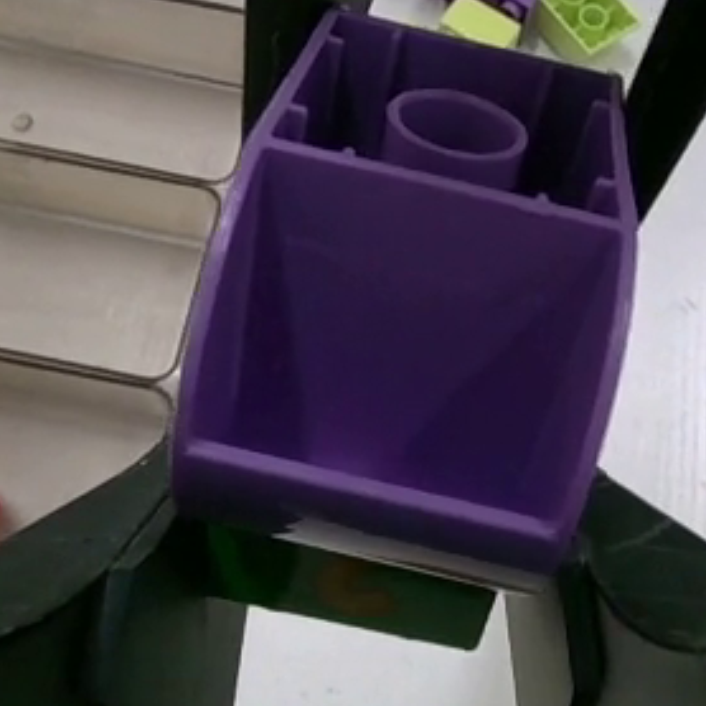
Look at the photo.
Would a depth camera at this viewpoint give the green brick at pixel x=582, y=11 a lesser depth reading than the purple lego at pixel x=412, y=323? -> No
Would shoving the green brick at pixel x=582, y=11 rightward bring it closer to the middle of the picture? -> No
Numbering them 1 and 2 from the left in this photo, which gets number 1, the purple lego at pixel x=412, y=323 or the green brick at pixel x=582, y=11? -> The purple lego
